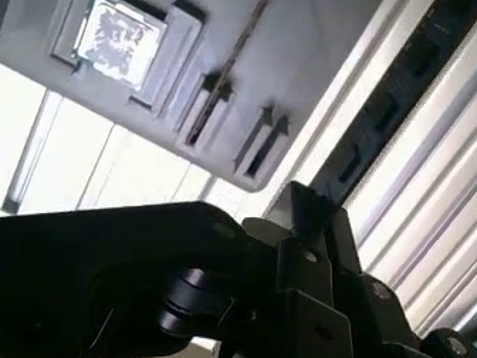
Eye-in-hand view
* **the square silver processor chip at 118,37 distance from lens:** 27.3 centimetres
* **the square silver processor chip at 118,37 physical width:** 3.6 centimetres
